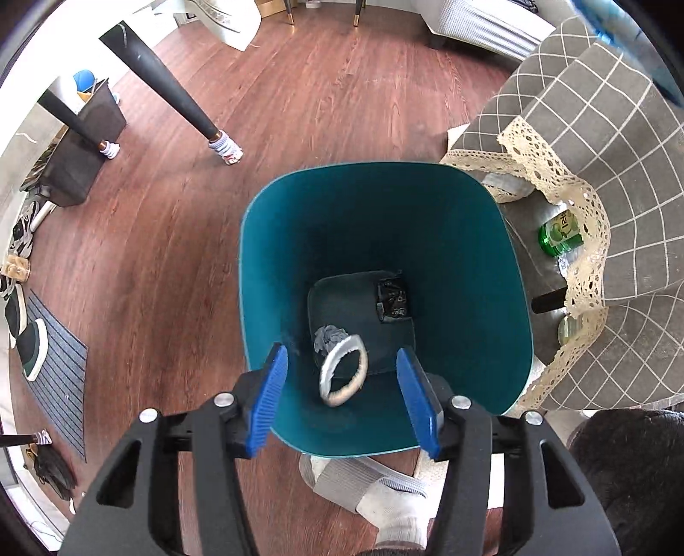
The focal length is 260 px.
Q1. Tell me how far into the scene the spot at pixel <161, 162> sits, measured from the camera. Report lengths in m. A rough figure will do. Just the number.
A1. 0.54

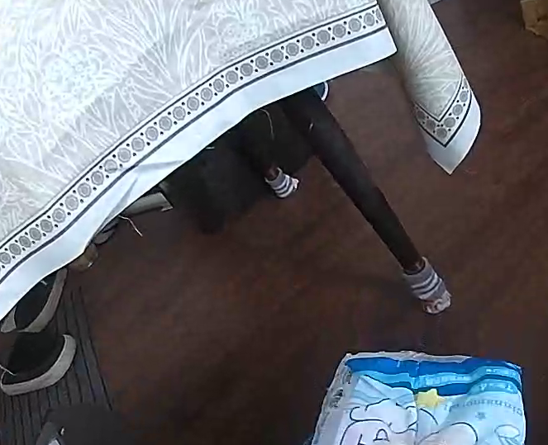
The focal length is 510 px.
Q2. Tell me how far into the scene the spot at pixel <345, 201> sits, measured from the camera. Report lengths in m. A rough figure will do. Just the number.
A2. 1.07

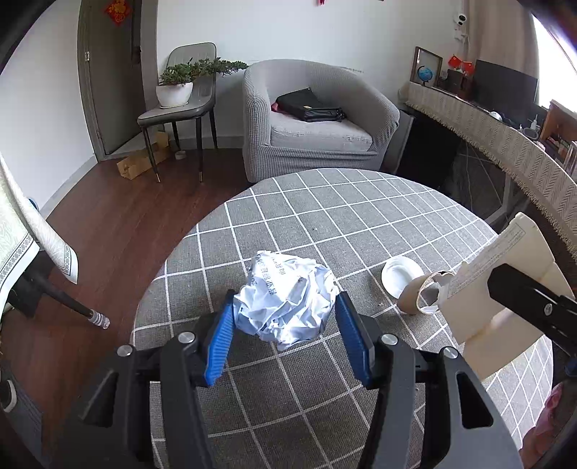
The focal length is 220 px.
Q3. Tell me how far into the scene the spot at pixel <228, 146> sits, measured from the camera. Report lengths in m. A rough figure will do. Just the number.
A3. 1.48

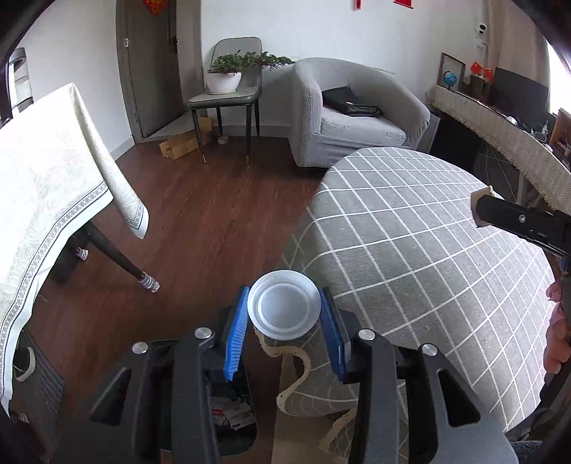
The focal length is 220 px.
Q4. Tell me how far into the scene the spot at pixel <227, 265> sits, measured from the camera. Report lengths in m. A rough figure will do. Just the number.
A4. 0.79

